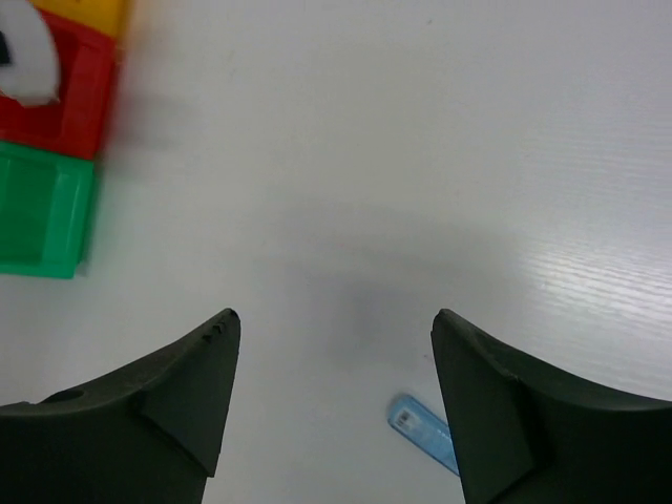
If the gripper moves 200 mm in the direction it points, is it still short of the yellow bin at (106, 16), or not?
yes
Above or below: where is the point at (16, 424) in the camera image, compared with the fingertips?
below
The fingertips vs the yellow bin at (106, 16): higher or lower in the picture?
lower
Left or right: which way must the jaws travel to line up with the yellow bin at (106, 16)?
left
